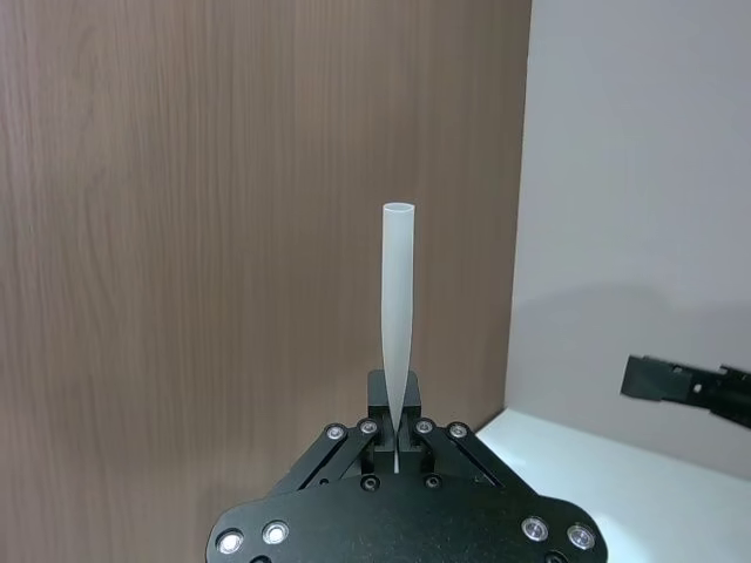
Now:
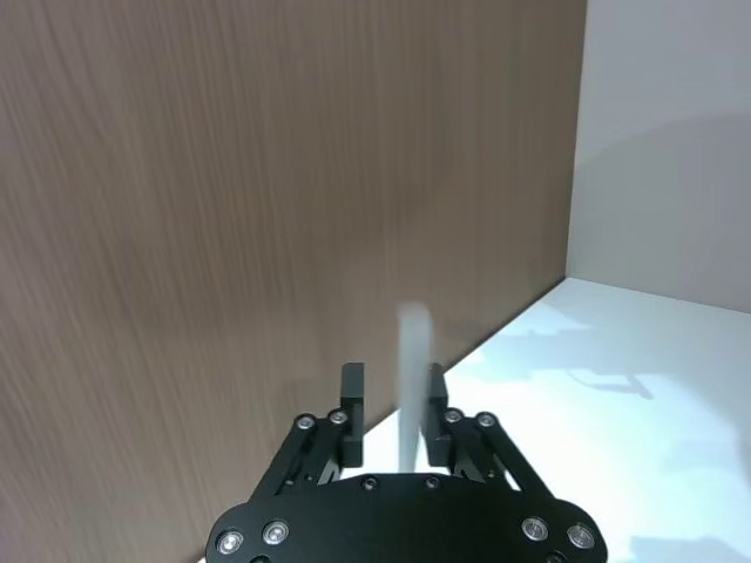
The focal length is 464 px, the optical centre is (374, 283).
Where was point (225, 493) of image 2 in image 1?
out of view
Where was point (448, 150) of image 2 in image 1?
hidden
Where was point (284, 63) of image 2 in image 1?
[267, 238]
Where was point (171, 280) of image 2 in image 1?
[145, 423]
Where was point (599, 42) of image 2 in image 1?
[529, 211]
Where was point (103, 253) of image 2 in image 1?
[90, 400]
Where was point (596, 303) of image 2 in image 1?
[532, 436]
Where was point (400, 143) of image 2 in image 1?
[359, 297]
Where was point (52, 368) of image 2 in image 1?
[18, 511]
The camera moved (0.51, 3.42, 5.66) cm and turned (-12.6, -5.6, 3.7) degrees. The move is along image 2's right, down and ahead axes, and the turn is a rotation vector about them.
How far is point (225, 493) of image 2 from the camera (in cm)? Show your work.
Match in image 1: out of view, so can't triangulate
Depth ≈ 35.6 cm
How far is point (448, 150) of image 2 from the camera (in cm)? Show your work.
Match in image 1: hidden, so can't triangulate
Depth ≈ 46.6 cm
